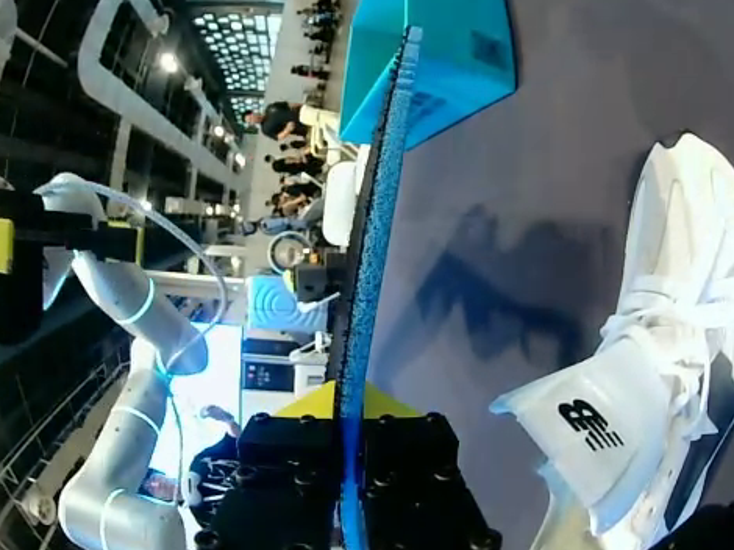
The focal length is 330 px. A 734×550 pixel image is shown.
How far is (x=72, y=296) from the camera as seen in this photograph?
4157 mm

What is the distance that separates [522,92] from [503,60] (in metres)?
0.04

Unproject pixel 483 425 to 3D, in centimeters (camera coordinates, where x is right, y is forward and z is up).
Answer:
(14.0, 34.5, -17.9)

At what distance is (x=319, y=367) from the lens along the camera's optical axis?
4.21m

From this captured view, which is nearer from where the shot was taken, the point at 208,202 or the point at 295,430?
the point at 295,430

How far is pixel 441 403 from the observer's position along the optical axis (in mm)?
448

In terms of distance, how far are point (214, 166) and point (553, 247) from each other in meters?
8.30

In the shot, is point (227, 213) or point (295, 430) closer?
point (295, 430)

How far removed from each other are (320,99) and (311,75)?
23.38 inches

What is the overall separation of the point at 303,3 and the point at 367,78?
23.466 feet

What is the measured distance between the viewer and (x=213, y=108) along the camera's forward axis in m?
6.85

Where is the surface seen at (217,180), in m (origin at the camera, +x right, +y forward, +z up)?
(-3.625, 7.190, 2.294)

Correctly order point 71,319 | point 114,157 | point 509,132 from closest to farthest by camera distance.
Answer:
point 509,132 < point 71,319 < point 114,157

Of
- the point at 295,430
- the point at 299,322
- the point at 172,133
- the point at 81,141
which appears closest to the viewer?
the point at 295,430

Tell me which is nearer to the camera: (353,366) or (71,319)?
(353,366)

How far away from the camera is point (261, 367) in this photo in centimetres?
451.6

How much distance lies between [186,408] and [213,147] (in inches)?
288.57

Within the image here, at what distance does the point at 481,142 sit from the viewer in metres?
0.38

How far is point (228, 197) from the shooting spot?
24.034 ft

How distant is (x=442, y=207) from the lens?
485 millimetres

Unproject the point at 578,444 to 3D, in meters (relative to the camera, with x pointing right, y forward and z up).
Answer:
(0.057, 0.066, -0.045)

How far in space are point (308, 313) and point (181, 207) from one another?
5574 millimetres

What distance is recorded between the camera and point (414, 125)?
0.47 meters
